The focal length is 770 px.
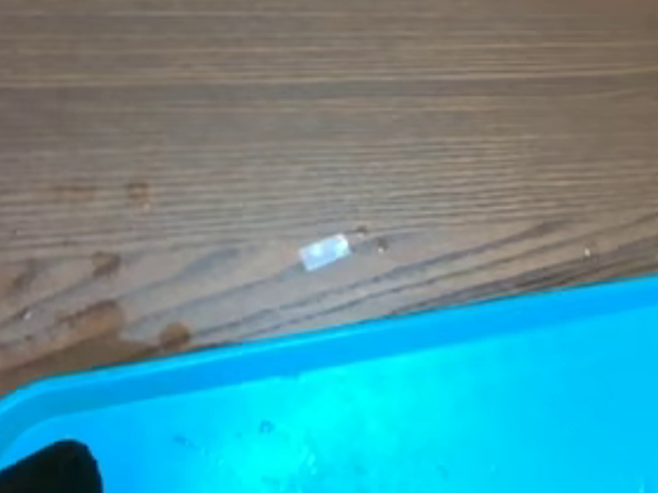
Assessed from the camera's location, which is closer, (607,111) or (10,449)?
(10,449)

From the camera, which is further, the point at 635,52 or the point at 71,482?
the point at 635,52

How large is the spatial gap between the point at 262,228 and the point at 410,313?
8.7 cm

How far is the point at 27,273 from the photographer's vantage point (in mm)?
373

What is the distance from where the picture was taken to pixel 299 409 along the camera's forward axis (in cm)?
37.1

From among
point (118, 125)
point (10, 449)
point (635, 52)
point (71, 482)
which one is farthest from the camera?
point (635, 52)

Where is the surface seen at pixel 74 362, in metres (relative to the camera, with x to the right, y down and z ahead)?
(-0.109, 0.051, 0.364)

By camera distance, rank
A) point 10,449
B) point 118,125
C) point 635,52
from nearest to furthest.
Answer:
point 10,449, point 118,125, point 635,52

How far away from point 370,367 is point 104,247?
0.138 metres

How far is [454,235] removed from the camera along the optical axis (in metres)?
0.418

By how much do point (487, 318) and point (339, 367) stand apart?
0.081m

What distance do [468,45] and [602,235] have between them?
0.143 metres

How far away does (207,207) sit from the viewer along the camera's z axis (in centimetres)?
39.8

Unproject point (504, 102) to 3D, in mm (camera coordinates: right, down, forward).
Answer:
(107, -88, 452)

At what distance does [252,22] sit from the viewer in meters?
0.437

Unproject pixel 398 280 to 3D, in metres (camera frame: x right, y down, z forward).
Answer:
(0.038, 0.018, 0.403)

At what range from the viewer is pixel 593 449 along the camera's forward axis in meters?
0.389

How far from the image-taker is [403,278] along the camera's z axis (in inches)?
15.93

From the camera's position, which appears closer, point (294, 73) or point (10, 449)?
point (10, 449)

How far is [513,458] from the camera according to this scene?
38.0cm

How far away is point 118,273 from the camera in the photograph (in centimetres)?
38.0

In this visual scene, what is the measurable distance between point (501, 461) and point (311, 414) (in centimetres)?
9.8

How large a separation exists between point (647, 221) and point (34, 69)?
0.348 m
